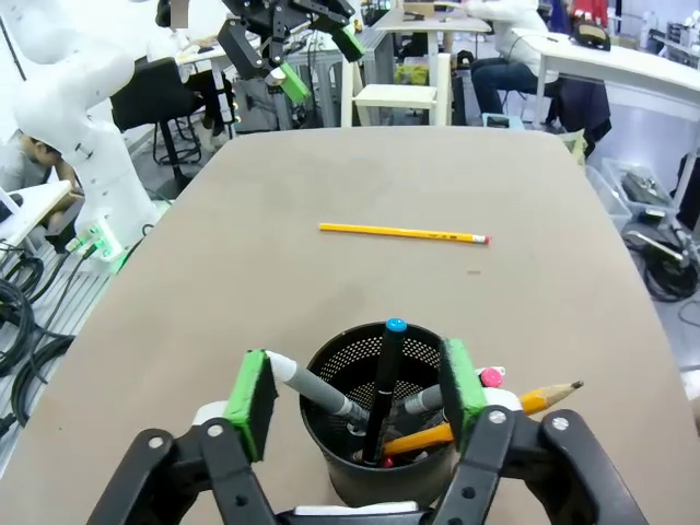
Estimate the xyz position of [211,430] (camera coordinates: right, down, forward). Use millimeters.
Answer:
(-37, 42, 96)

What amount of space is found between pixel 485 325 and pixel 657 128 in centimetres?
384.3

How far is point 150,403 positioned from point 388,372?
0.752 feet

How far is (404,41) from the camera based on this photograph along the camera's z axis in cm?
366.6

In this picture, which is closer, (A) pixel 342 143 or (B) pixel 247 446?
(B) pixel 247 446

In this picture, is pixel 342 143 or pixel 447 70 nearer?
pixel 342 143

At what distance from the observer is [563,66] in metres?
1.28

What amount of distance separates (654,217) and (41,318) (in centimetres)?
243.7

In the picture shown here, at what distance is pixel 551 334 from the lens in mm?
305

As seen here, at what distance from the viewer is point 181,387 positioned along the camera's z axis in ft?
0.99

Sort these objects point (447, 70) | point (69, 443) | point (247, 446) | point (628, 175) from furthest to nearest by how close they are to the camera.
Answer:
point (628, 175)
point (447, 70)
point (69, 443)
point (247, 446)

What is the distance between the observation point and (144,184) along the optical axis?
245.2 centimetres

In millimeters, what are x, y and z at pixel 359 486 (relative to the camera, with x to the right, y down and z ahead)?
(4, 102, 171)

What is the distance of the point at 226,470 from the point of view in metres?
0.08

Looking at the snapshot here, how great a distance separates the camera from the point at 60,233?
2.243ft

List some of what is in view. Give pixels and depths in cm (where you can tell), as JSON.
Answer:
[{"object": "orange pencil", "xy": [531, 401]}, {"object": "dark blue-tipped pen", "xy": [385, 377], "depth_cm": 17.2}, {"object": "grey pen", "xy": [315, 395], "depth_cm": 17.7}, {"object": "pen holder", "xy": [340, 461], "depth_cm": 15.4}]

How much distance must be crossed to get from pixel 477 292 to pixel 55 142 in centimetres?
65.8

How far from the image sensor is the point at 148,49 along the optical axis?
2.27m
